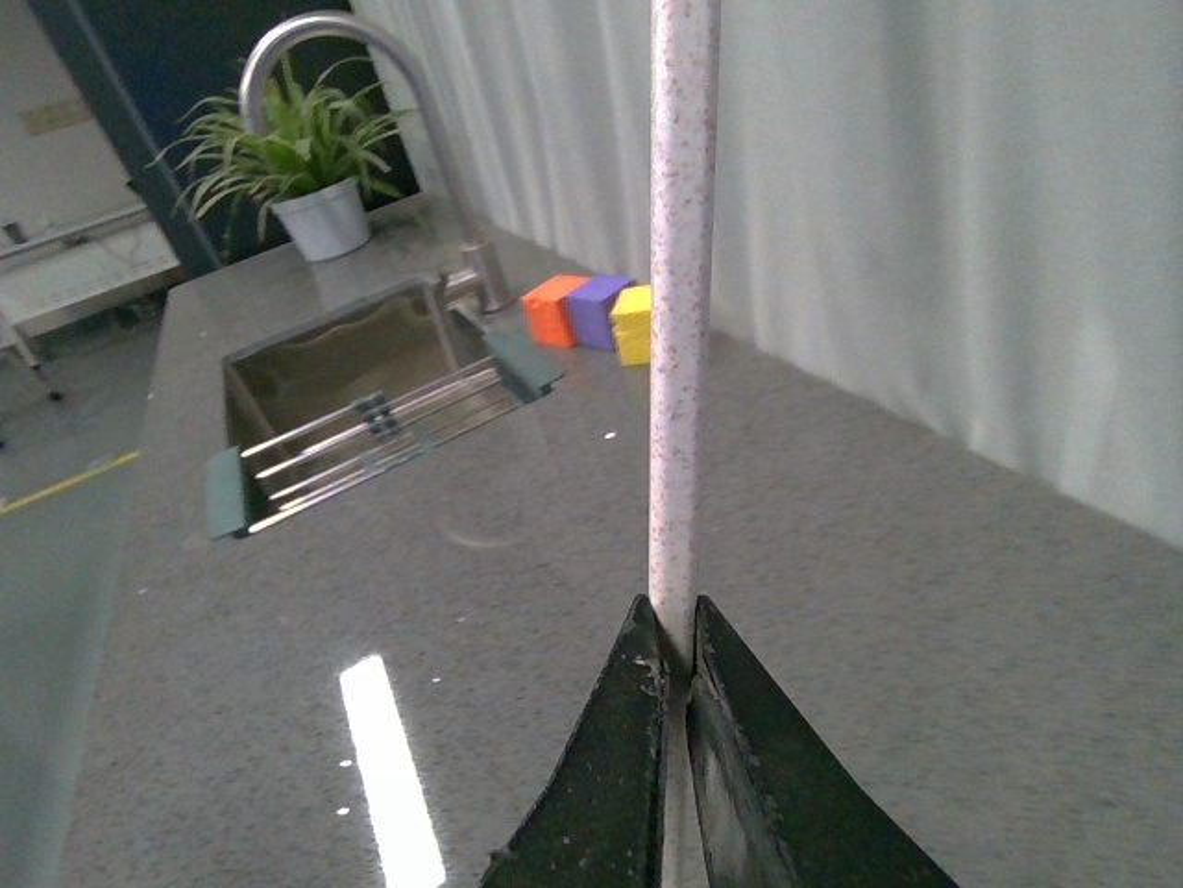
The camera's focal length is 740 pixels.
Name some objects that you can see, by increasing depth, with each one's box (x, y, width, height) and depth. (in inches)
- white curtain: [355, 0, 828, 544]; 17.7 in
- yellow cube: [610, 285, 41, 81]; 28.1 in
- purple cube: [566, 276, 68, 76]; 30.3 in
- metal dish rack: [207, 327, 357, 209]; 31.2 in
- orange cube: [521, 276, 69, 72]; 31.8 in
- stainless steel sink: [207, 272, 355, 264]; 33.3 in
- silver faucet: [238, 11, 276, 302]; 36.7 in

